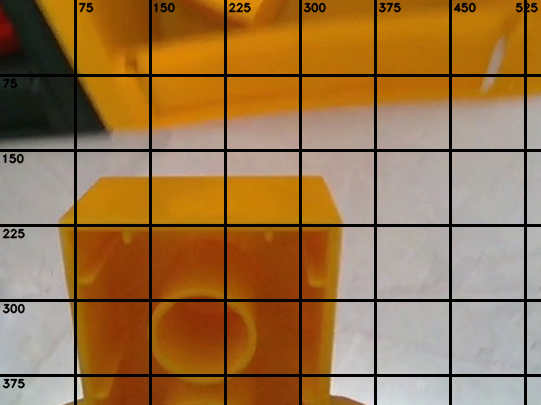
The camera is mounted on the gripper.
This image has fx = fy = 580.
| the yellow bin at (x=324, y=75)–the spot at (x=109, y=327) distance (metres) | 0.10 |
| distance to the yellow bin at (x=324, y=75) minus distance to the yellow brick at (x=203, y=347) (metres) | 0.08 |
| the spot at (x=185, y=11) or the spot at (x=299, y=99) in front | spot at (x=299, y=99) |
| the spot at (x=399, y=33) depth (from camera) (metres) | 0.15 |
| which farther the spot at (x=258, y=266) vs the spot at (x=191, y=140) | spot at (x=191, y=140) |
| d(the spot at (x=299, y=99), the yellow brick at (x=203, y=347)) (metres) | 0.10 |
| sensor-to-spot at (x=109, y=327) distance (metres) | 0.08 |
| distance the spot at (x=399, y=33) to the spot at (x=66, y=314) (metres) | 0.15 |
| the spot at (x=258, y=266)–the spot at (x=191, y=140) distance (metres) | 0.12 |
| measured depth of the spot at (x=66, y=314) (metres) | 0.21 |
